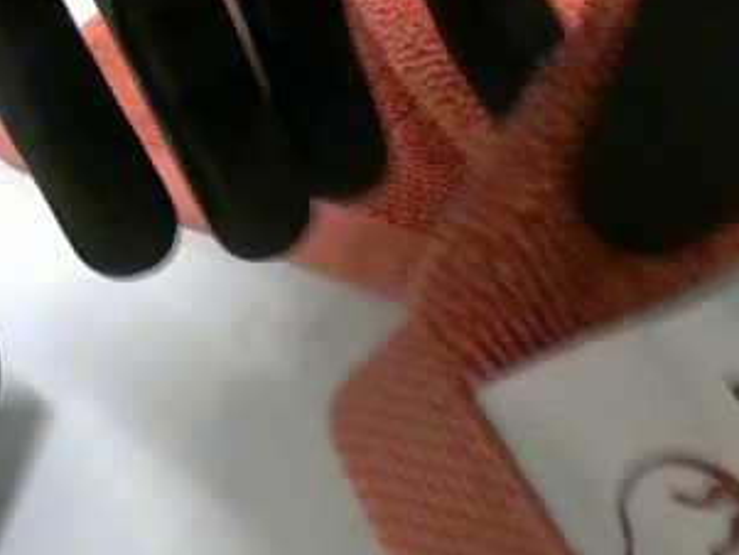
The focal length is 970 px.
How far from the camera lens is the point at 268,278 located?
0.212 metres

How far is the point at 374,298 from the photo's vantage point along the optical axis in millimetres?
200

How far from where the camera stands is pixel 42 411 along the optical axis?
212mm

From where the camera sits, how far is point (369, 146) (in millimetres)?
142

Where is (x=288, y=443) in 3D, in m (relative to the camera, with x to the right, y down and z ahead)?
(-0.016, 0.032, 0.186)

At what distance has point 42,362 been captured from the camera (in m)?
0.221

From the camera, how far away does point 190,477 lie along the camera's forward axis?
0.621 feet

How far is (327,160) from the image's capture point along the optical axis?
13.8cm

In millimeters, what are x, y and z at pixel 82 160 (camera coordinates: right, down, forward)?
(-36, -15, 121)

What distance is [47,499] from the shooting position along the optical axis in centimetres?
19.8

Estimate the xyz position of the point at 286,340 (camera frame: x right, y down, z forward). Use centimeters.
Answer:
(-1.7, 1.3, 20.1)

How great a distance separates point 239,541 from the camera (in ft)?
0.582
